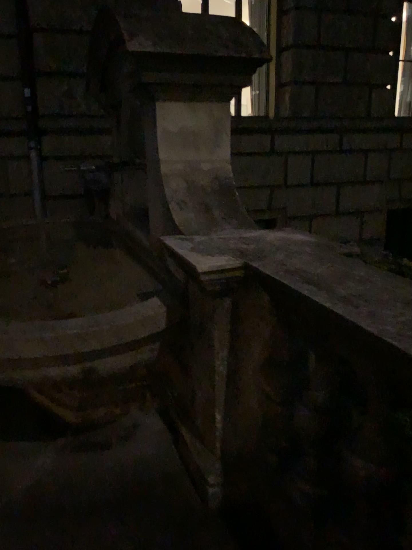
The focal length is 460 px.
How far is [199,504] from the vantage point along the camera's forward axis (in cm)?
192

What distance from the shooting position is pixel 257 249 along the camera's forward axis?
171 cm

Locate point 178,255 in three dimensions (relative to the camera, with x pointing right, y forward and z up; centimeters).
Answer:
(-11, 179, 5)

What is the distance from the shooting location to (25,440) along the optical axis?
2.36m

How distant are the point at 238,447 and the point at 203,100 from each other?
1.67 meters

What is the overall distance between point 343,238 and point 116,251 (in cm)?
252

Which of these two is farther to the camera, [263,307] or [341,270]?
[263,307]

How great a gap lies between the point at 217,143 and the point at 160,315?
105 centimetres

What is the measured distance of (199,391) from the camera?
75.2 inches

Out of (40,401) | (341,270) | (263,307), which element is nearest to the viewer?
(341,270)

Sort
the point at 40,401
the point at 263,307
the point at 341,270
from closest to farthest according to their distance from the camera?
the point at 341,270, the point at 263,307, the point at 40,401

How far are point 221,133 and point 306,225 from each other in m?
0.71

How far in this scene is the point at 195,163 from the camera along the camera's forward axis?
7.87 feet

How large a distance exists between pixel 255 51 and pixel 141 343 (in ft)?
5.13

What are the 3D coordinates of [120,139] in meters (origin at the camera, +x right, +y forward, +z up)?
(-0.65, 3.51, 0.99)

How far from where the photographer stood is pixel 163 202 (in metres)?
2.47

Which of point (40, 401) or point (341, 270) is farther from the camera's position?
point (40, 401)

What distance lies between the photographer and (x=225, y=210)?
231 cm

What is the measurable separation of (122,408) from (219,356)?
1.02 m

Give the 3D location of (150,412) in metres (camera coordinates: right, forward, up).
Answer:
(-0.30, 2.54, -0.79)

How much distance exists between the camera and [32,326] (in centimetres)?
170

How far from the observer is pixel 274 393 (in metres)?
1.81

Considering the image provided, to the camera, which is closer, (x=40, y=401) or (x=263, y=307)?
(x=263, y=307)
